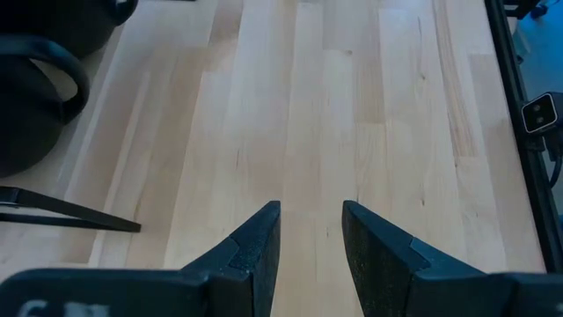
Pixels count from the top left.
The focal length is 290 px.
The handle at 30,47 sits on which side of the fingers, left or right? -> Left.
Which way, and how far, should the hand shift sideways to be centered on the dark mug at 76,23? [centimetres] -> Left 18.6 cm.
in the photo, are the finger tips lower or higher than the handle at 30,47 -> Lower.
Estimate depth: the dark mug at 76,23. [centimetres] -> Roughly 23.8 cm.
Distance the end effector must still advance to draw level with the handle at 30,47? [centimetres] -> Roughly 9.3 cm.
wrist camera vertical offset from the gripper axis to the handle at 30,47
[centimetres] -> Up 6.2 cm.
